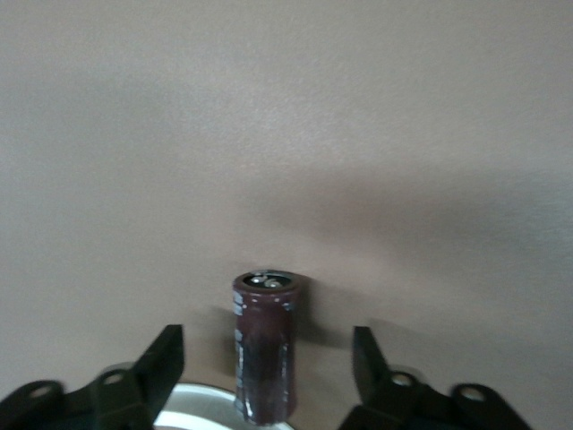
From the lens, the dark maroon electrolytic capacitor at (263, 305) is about 0.141 meters away.
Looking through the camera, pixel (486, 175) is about 0.139 meters away.
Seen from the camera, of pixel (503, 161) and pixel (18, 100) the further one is pixel (18, 100).
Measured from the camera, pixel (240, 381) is 0.151 meters away.
